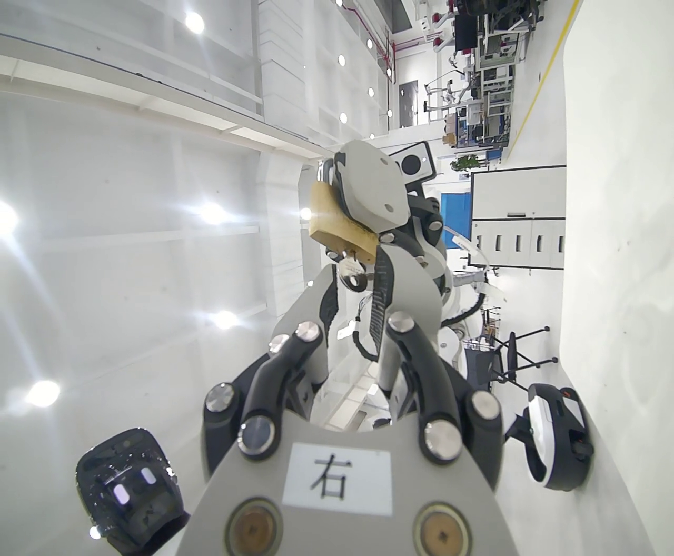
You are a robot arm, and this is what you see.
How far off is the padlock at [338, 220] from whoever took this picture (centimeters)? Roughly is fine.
15 cm
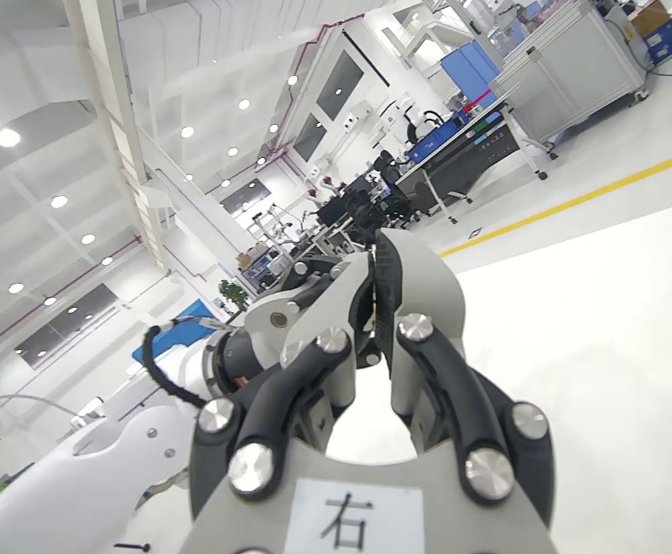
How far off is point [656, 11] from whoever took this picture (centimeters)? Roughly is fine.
197 cm
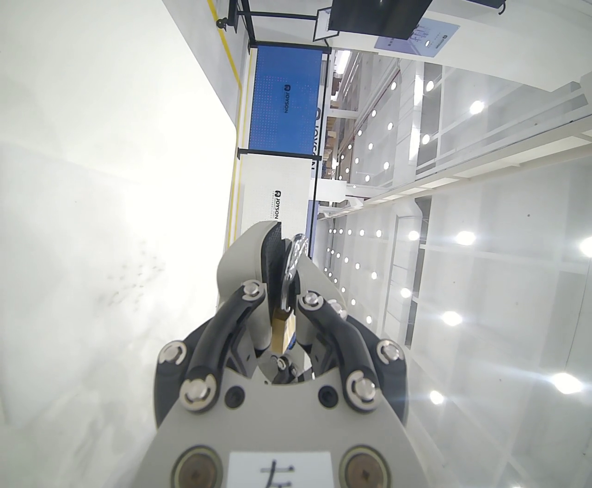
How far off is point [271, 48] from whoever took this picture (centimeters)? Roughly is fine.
303 cm
